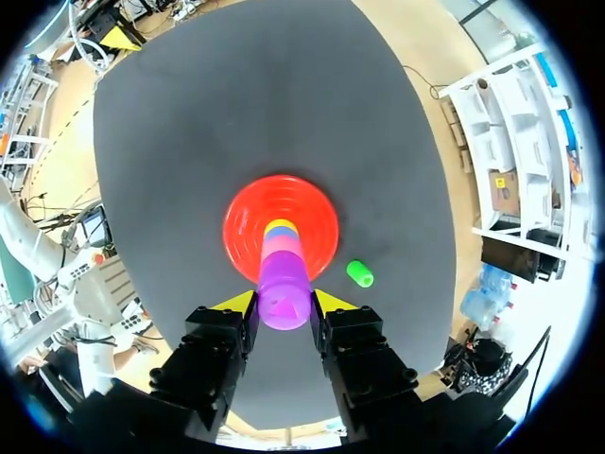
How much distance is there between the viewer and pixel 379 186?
11.68 inches

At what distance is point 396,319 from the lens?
1.107ft

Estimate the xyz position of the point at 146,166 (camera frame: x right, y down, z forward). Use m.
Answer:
(-0.248, -0.093, 0.270)

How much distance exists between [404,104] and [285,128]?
0.227 m

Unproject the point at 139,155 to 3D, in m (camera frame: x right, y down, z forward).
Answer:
(-0.269, -0.116, 0.266)

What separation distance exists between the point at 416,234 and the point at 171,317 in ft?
1.621

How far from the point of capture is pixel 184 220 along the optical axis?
11.34 inches

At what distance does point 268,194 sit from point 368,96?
9.30 inches

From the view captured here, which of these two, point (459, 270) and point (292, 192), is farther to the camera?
point (459, 270)

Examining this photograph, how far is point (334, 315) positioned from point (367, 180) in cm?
25.7

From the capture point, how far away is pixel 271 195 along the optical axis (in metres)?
0.269

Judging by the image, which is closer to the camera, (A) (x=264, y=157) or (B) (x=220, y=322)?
(B) (x=220, y=322)

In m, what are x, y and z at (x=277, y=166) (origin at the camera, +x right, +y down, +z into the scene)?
(-0.020, -0.079, 0.285)

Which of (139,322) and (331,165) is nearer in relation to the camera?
(331,165)

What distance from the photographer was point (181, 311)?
1.021 feet

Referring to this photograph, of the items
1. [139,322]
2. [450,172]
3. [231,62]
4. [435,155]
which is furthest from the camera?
[450,172]

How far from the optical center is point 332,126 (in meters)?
0.279

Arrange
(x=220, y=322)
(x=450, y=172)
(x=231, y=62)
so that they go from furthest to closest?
(x=450, y=172), (x=231, y=62), (x=220, y=322)

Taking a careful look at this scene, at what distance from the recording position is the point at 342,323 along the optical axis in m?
0.076

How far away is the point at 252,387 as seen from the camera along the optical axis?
0.348 metres

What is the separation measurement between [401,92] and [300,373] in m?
0.605

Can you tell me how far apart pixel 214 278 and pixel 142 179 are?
0.216 metres

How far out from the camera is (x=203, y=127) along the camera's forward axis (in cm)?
26.8
